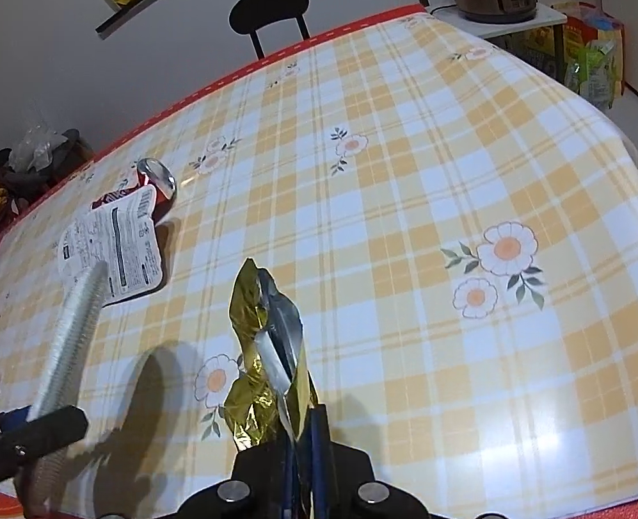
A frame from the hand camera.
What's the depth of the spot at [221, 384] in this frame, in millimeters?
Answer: Around 256 mm.
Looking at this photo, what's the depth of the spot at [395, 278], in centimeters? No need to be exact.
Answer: Around 25 cm.
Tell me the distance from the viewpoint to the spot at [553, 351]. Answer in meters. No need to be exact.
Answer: Around 0.18 m.
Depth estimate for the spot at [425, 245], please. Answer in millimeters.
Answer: Around 254 mm.
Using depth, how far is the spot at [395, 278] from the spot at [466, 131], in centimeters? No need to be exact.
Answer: Around 14 cm.
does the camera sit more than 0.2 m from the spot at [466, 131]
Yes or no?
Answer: Yes.
